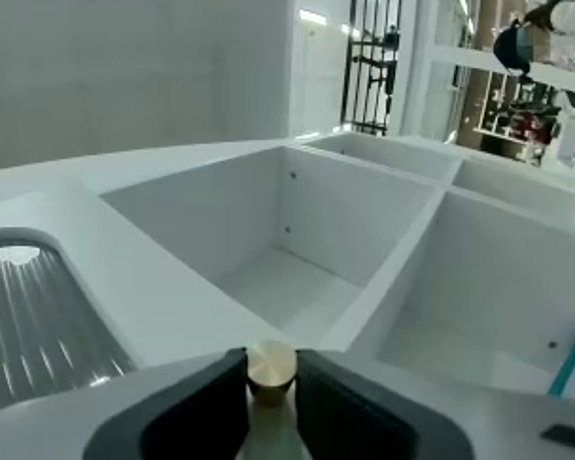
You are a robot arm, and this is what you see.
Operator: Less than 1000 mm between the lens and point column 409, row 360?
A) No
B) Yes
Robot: B
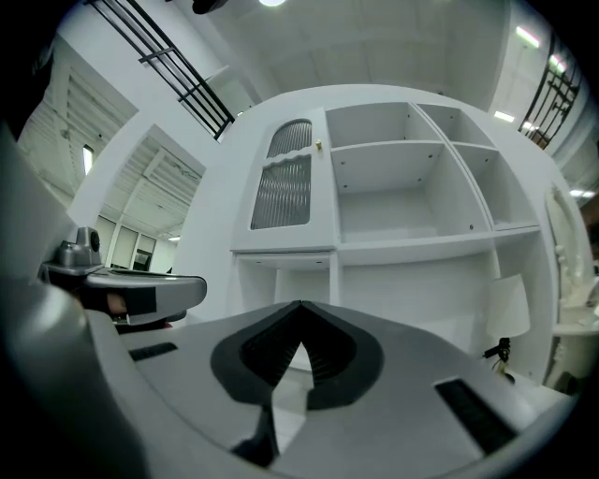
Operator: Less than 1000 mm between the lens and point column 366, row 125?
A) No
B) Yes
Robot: B
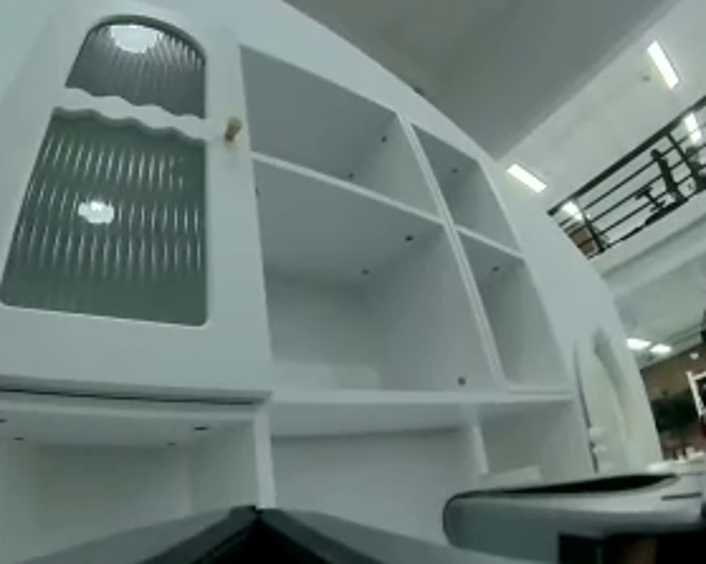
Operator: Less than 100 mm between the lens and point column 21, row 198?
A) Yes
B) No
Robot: B
